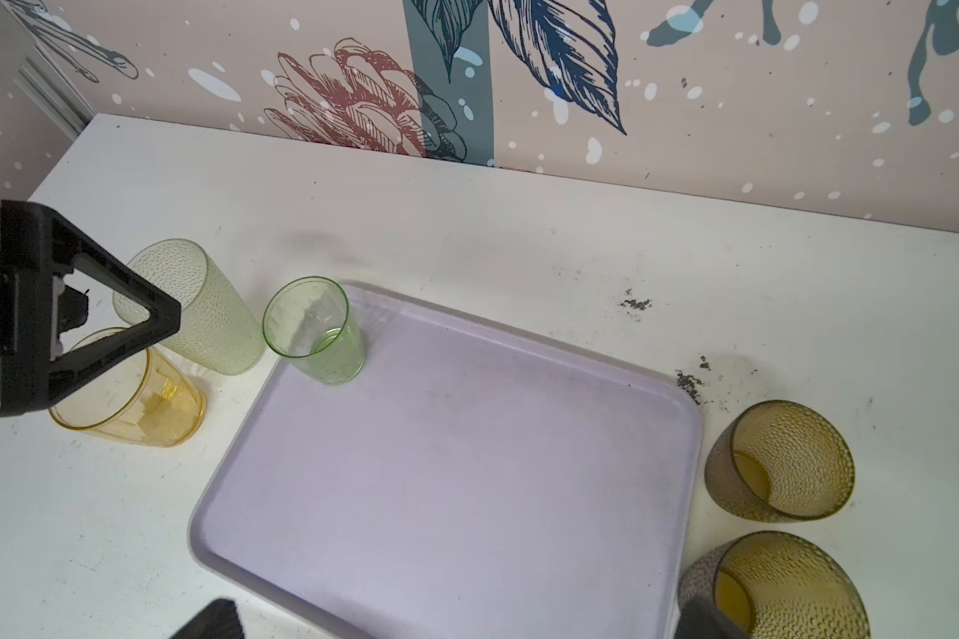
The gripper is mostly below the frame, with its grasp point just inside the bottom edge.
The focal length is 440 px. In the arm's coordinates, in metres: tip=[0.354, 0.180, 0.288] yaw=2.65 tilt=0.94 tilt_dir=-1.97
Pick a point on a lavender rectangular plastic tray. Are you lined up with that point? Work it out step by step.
Lavender rectangular plastic tray: pixel (450, 505)
Going straight down, the gripper lands at: (500, 609)
Gap right in the picture ≈ -0.038 m
Gap up in the picture ≈ 0.073 m
Picture right, in the arm's axes = (cos(yaw), sin(yaw)) = (cos(2.65), sin(2.65)) = (-0.882, 0.472)
Picture up, in the arm's axes = (-sin(yaw), cos(yaw)) = (-0.472, -0.882)
Move = gap right × picture right + gap up × picture up = -0.038 × (-0.882, 0.472) + 0.073 × (-0.472, -0.882) = (-0.001, -0.082) m
New position = tip + move = (0.354, 0.180) + (-0.001, -0.082) = (0.353, 0.098) m
Distance to move = √((-0.001)² + (-0.082)²) = 0.082 m
Lined up (within 0.02 m)? 0.082 ≥ 0.02, so no
